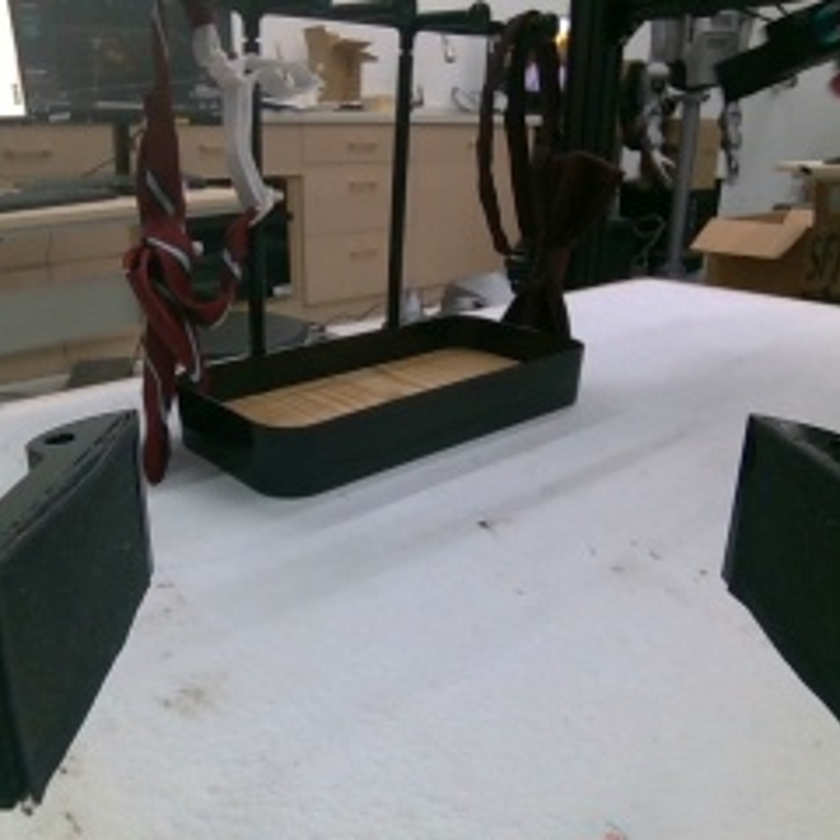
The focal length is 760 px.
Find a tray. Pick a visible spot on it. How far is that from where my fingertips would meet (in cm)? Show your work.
Where the fingertips would meet: at (429, 470), depth ~ 11.4 cm
Tray: at (278, 435), depth ~ 29.0 cm
Forward = object depth - fingertip depth = 29.0 - 11.4 = 17.6 cm
Right of the fingertips ~ -4.2 cm
Down from the fingertips ~ -0.2 cm
Total distance = sqrt(forward**2 + right**2 + down**2) = sqrt(17.6**2 + (-4.2)**2 + (-0.2)**2) = 18.1 cm
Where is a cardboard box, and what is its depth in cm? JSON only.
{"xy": [789, 253], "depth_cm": 207.7}
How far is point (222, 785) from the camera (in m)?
0.172
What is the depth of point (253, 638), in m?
0.221
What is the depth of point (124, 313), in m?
1.950
